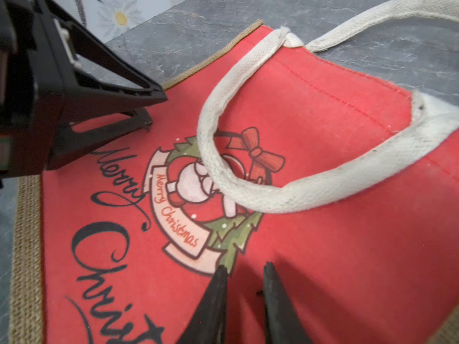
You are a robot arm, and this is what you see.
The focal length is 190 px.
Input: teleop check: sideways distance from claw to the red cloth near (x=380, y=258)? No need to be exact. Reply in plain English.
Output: The arm's lateral step to align the jaws with the red cloth near (x=380, y=258) is 7 cm to the right.
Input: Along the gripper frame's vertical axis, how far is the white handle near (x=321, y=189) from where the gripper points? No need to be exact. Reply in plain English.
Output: The up/down move of the end effector in its own frame that lines it up with the white handle near (x=321, y=189) is 3 cm up.
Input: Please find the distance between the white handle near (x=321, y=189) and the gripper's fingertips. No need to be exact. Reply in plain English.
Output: The gap from the gripper tips to the white handle near (x=321, y=189) is around 6 cm.
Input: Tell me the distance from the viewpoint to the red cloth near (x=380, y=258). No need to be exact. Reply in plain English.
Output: The red cloth near (x=380, y=258) sits 10 cm from the camera.
